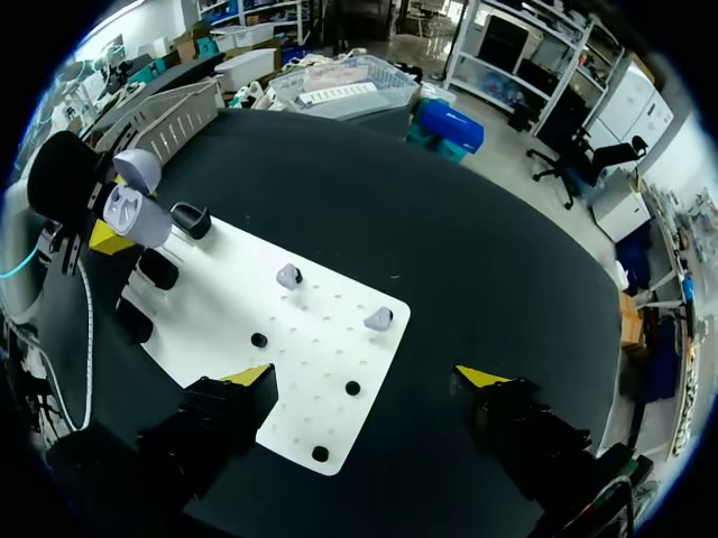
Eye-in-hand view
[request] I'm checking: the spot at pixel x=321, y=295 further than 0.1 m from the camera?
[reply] Yes
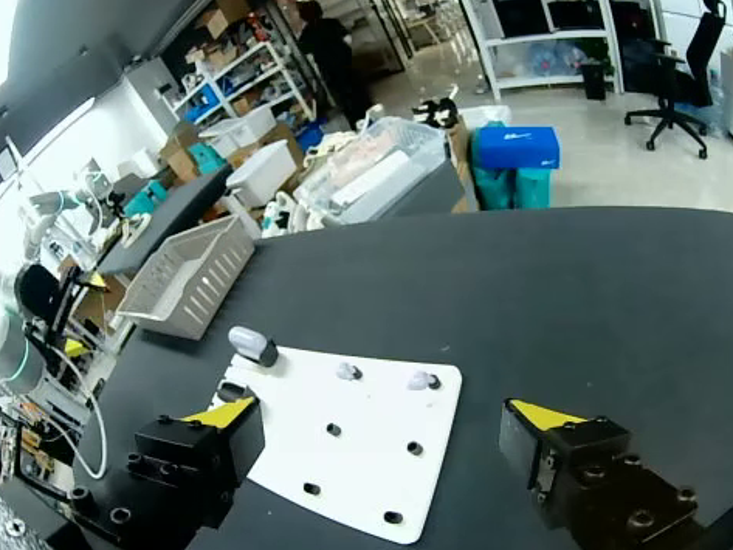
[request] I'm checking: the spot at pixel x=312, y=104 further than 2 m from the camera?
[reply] Yes
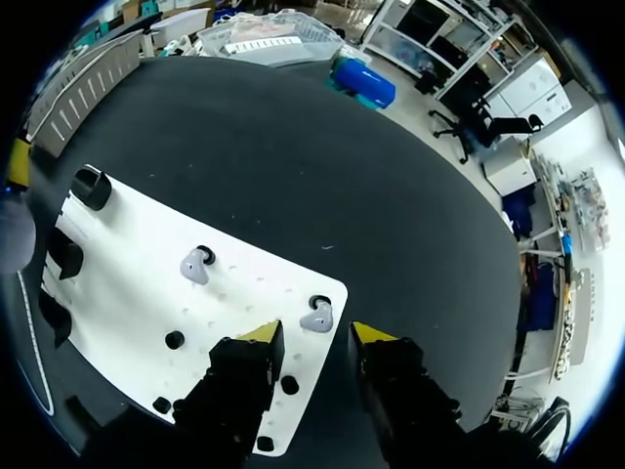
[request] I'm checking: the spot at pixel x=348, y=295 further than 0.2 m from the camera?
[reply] No
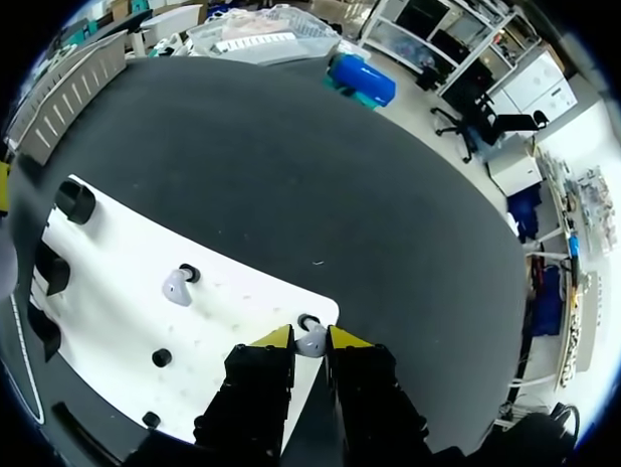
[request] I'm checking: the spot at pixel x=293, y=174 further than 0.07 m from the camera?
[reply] Yes
